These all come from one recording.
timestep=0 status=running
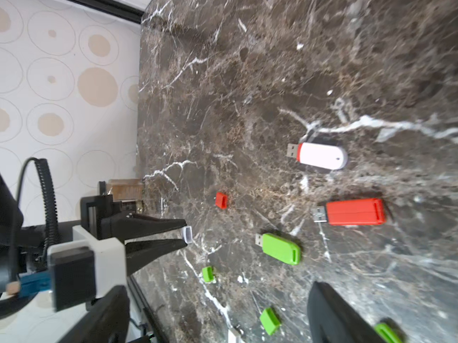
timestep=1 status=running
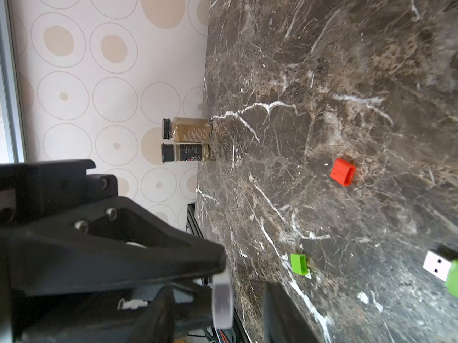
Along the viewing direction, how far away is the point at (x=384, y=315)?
Roughly 18.1 cm

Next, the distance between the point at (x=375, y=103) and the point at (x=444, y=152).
Roughly 5.5 cm

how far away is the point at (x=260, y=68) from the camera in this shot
Roughly 33.1 cm

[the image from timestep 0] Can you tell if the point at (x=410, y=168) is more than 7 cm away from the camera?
Yes

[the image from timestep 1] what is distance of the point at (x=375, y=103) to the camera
Roughly 18.1 cm

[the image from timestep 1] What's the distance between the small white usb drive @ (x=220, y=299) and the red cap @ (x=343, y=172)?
Roughly 15.0 cm

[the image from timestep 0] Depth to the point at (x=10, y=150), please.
Roughly 57.5 cm

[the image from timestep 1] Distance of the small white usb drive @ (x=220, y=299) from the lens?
Roughly 9.8 cm

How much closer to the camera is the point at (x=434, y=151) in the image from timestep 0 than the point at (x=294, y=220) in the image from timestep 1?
12.4 cm

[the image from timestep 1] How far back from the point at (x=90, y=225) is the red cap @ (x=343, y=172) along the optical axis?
Roughly 9.2 cm

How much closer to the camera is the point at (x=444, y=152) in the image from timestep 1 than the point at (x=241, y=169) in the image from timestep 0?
15.3 cm

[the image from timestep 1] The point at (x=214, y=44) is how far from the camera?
Roughly 50.0 cm

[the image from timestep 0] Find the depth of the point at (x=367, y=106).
Roughly 17.7 cm

